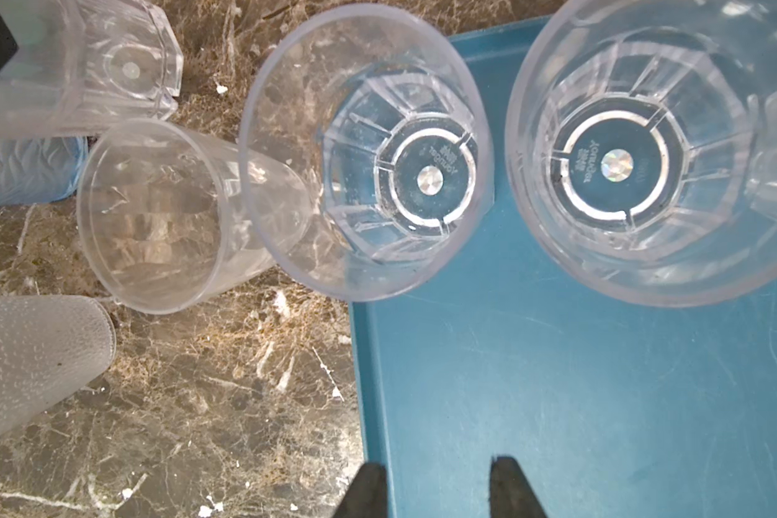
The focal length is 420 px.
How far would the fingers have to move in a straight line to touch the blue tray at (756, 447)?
17.8 cm
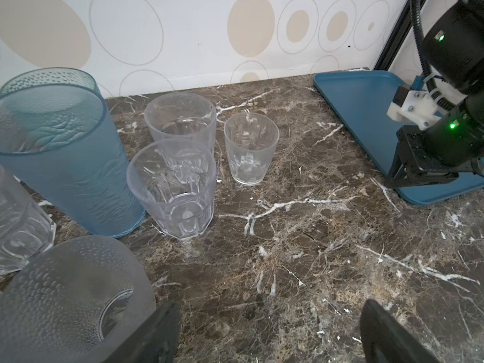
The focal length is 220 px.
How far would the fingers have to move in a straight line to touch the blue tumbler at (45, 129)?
25.5 cm
